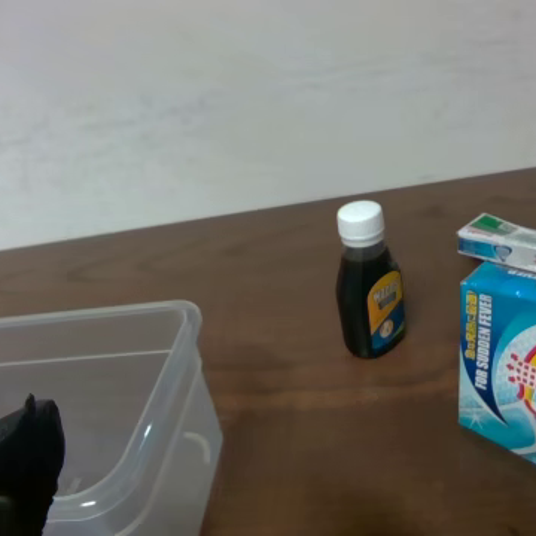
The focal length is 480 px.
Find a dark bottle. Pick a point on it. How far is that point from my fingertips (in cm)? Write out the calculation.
Where the fingertips would meet: at (299, 443), depth ≈ 9.5 cm
Dark bottle: at (369, 289), depth ≈ 32.5 cm
Forward = object depth - fingertip depth = 32.5 - 9.5 = 23.0 cm
Right of the fingertips ≈ 4.7 cm
Down from the fingertips ≈ -1.9 cm
Distance = √(forward² + right² + down²) = √(23.0² + 4.7² + (-1.9)²) = 23.6 cm
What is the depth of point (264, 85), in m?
0.547
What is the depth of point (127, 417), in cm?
33.3
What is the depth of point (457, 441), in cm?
28.3
